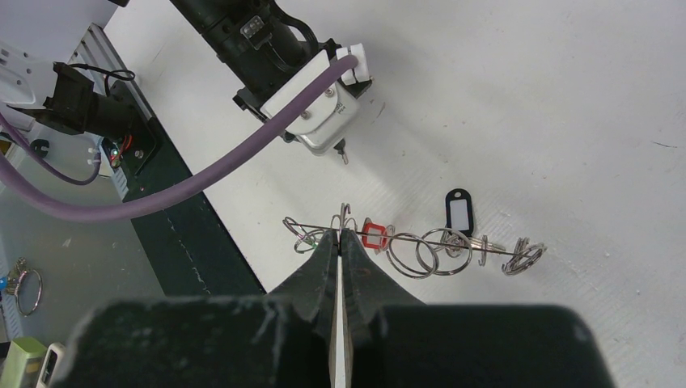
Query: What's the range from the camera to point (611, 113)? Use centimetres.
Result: Maybe 27.4 cm.
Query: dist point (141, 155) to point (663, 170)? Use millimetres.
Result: Roughly 623 mm in a straight line.
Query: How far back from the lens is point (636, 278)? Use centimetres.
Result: I'd estimate 24.9 cm.
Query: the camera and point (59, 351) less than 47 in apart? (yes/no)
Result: yes
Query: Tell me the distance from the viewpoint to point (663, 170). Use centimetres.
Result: Close to 25.3 cm.
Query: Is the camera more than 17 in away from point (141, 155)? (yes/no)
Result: yes
